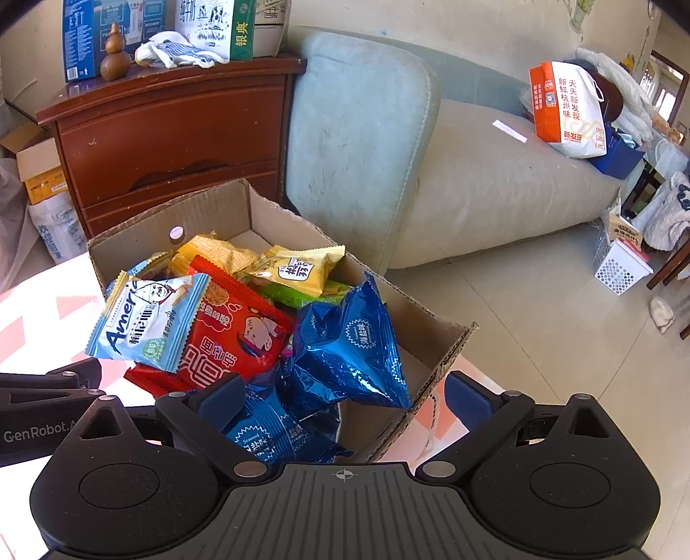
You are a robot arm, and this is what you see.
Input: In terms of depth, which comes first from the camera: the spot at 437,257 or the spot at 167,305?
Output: Between the spot at 167,305 and the spot at 437,257, the nearer to the camera turns out to be the spot at 167,305.
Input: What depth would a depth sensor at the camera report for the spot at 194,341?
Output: The depth at the spot at 194,341 is 7.0 inches.
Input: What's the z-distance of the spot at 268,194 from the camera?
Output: Looking through the camera, the spot at 268,194 is about 26.6 inches away.
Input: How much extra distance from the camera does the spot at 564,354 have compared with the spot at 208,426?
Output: Along the depth axis, the spot at 564,354 lies beyond the spot at 208,426 by 27.0 inches.
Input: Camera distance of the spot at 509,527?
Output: The distance between the camera and the spot at 509,527 comes out to 1.5 inches.
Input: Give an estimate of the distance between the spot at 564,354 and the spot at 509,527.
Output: distance from the spot at 564,354 to the spot at 509,527 is roughly 37.0 inches
